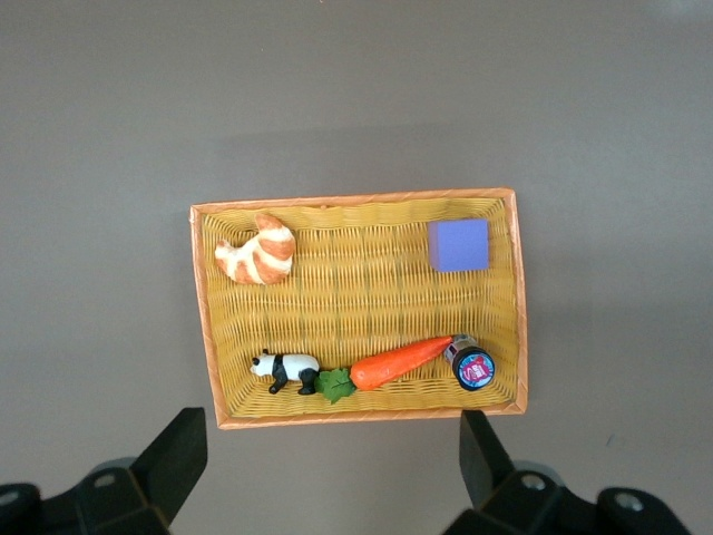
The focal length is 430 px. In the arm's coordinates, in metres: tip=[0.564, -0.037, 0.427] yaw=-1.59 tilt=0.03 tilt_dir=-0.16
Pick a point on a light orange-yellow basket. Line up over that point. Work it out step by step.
Light orange-yellow basket: pixel (362, 294)
Spot straight below the gripper: (351, 299)
Offset right in the picture ≈ 0.015 m
Offset up in the picture ≈ 0.005 m
Picture right, in the arm's axes = (cos(yaw), sin(yaw)) = (cos(-1.59), sin(-1.59)) = (-0.019, -1.000)
Picture up, in the arm's axes = (-sin(yaw), cos(yaw)) = (1.000, -0.019)
Move = offset right · picture right + offset up · picture up = 0.015 · (-0.019, -1.000) + 0.005 · (1.000, -0.019) = (0.005, -0.015) m
Target = tip + move = (0.564, -0.037) + (0.005, -0.015) = (0.569, -0.052) m
Distance to move = √(0.005² + (-0.015)²) = 0.016 m
Already lined up (within 0.02 m)? 0.016 < 0.02, so yes
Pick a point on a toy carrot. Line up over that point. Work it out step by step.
Toy carrot: pixel (380, 368)
Spot straight below the gripper: (351, 299)
Offset right in the picture ≈ 0.037 m
Offset up in the picture ≈ -0.089 m
Picture right, in the arm's axes = (cos(yaw), sin(yaw)) = (cos(-1.59), sin(-1.59)) = (-0.019, -1.000)
Picture up, in the arm's axes = (-sin(yaw), cos(yaw)) = (1.000, -0.019)
Move = offset right · picture right + offset up · picture up = 0.037 · (-0.019, -1.000) + (-0.089) · (1.000, -0.019) = (-0.090, -0.035) m
Target = tip + move = (0.564, -0.037) + (-0.090, -0.035) = (0.474, -0.072) m
Distance to move = √((-0.090)² + (-0.035)²) = 0.097 m
Already lined up (within 0.02 m)? 0.097 ≥ 0.02, so no
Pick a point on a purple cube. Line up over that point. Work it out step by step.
Purple cube: pixel (457, 242)
Spot straight below the gripper: (351, 299)
Offset right in the picture ≈ 0.130 m
Offset up in the picture ≈ 0.075 m
Picture right, in the arm's axes = (cos(yaw), sin(yaw)) = (cos(-1.59), sin(-1.59)) = (-0.019, -1.000)
Picture up, in the arm's axes = (-sin(yaw), cos(yaw)) = (1.000, -0.019)
Move = offset right · picture right + offset up · picture up = 0.130 · (-0.019, -1.000) + 0.075 · (1.000, -0.019) = (0.073, -0.131) m
Target = tip + move = (0.564, -0.037) + (0.073, -0.131) = (0.637, -0.168) m
Distance to move = √(0.073² + (-0.131)²) = 0.150 m
Already lined up (within 0.02 m)? 0.150 ≥ 0.02, so no
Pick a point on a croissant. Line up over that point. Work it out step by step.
Croissant: pixel (263, 261)
Spot straight below the gripper: (351, 299)
Offset right in the picture ≈ -0.108 m
Offset up in the picture ≈ 0.055 m
Picture right, in the arm's axes = (cos(yaw), sin(yaw)) = (cos(-1.59), sin(-1.59)) = (-0.019, -1.000)
Picture up, in the arm's axes = (-sin(yaw), cos(yaw)) = (1.000, -0.019)
Move = offset right · picture right + offset up · picture up = -0.108 · (-0.019, -1.000) + 0.055 · (1.000, -0.019) = (0.057, 0.107) m
Target = tip + move = (0.564, -0.037) + (0.057, 0.107) = (0.621, 0.070) m
Distance to move = √(0.057² + 0.107²) = 0.121 m
Already lined up (within 0.02 m)? 0.121 ≥ 0.02, so no
